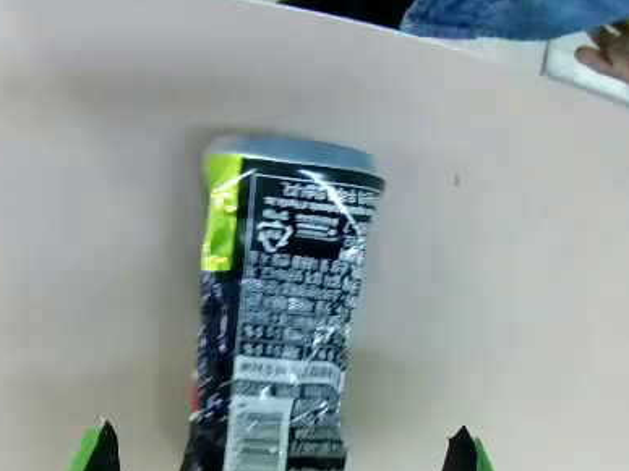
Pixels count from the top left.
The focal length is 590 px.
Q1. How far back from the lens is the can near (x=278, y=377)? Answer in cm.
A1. Its depth is about 14.4 centimetres.

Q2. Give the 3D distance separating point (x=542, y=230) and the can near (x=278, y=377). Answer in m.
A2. Straight line: 0.122 metres.

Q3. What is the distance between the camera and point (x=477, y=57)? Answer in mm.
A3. Point (x=477, y=57) sits about 201 millimetres away.

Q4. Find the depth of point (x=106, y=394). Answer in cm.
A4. Depth: 17.5 centimetres.

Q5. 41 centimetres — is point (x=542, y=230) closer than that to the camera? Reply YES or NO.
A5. YES

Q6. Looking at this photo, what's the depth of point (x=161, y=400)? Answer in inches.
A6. Maybe 7.1 inches.

